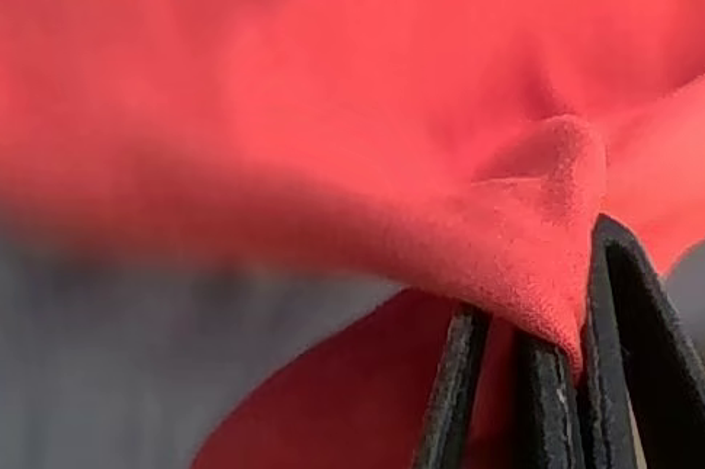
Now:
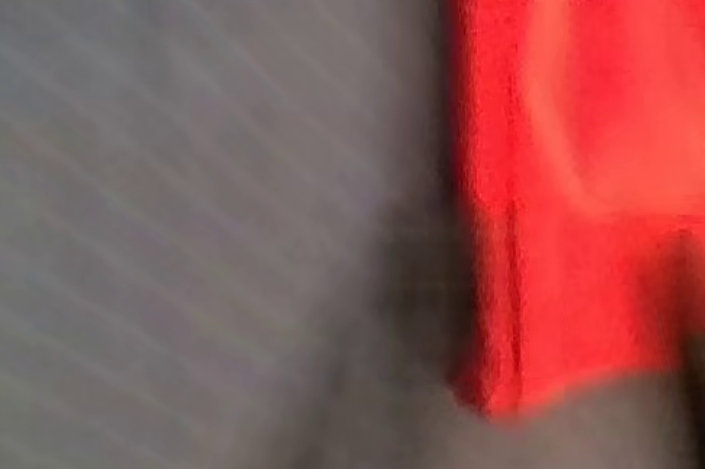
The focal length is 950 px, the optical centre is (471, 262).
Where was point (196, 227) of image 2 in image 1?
out of view
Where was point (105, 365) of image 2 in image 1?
out of view
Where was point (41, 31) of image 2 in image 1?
out of view
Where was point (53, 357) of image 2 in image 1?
out of view
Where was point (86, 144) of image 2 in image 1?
out of view
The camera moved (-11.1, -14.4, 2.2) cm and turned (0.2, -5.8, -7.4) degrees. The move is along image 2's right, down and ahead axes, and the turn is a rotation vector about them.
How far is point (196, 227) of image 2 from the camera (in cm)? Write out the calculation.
In image 1: out of view, so can't triangulate
Depth ≈ 13.6 cm
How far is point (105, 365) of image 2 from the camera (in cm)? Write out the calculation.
In image 1: out of view, so can't triangulate
Depth ≈ 13.1 cm
